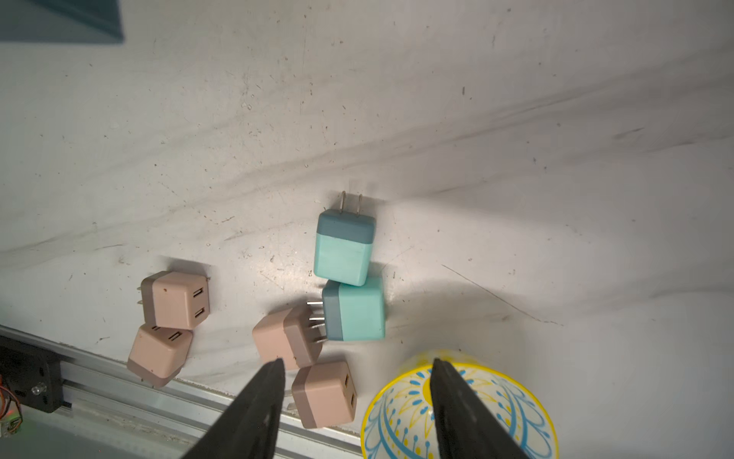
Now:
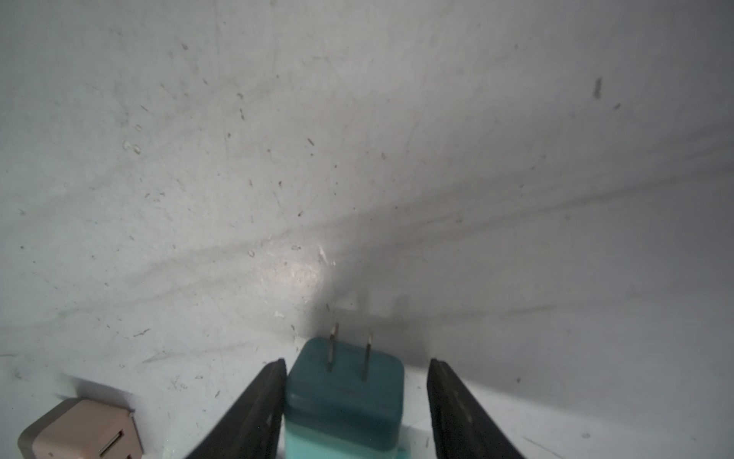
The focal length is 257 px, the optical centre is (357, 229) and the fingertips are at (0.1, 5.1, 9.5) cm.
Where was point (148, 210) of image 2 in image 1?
[249, 141]
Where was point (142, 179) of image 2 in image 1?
[249, 124]
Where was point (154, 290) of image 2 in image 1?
[242, 190]
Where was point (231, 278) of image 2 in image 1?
[292, 180]
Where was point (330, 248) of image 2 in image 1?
[349, 161]
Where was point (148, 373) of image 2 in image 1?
[226, 248]
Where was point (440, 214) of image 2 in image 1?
[402, 143]
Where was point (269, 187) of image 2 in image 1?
[320, 129]
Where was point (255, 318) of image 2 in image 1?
[303, 204]
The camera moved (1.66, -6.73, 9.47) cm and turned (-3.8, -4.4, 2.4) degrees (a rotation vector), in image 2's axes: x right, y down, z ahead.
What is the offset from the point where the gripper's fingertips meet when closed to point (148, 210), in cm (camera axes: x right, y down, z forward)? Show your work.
In image 1: (249, 141)
Lens distortion: small
Corrected for the turn = (249, 141) rotated by (3.8, 4.4, -2.4) degrees = (265, 129)
Disparity in x = 265 − 148 = 117 px
Pixels from centre = 265 − 357 = -92 px
Depth = (focal length × move right − pixels from centre × move ahead) / disparity = (257 × 1.66 − (-92) × 9.47) / 117 = (426.62 − (-871.24)) / 117 = 1297.86 / 117 = 11.1 cm
Right of the camera = (x − centre x) × depth / focal length = (148 − 357) × 11.1 / 257 = -9.0 cm
Down from the camera = (y − centre y) × depth / focal length = (210 − 229) × 11.1 / 257 = -0.8 cm
Offset = (right, down, depth) − fingertips = (-9.0, -0.8, 11.1) − (0.1, 5.1, 9.5) = (-9.1, -5.9, 1.6) cm
Is that point where the fingertips would close? no
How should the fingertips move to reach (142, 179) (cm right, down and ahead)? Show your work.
In image 1: (249, 124)
Lens distortion: small
Corrected for the turn = (249, 124) rotated by (3.8, 4.4, -2.4) degrees = (264, 111)
Disparity in x = 264 − 142 = 122 px
Pixels from centre = 264 − 357 = -93 px
Depth = (focal length × move right − pixels from centre × move ahead) / disparity = (257 × 1.66 − (-93) × 9.47) / 122 = (426.62 − (-880.71)) / 122 = 1307.33 / 122 = 10.7 cm
Right of the camera ≈ -9.0 cm
Down from the camera ≈ -1.9 cm
Offset = (right, down, depth) − fingertips = (-9.0, -1.9, 10.7) − (0.1, 5.1, 9.5) = (-9.1, -7.0, 1.2) cm
Is that point where the fingertips would close? no
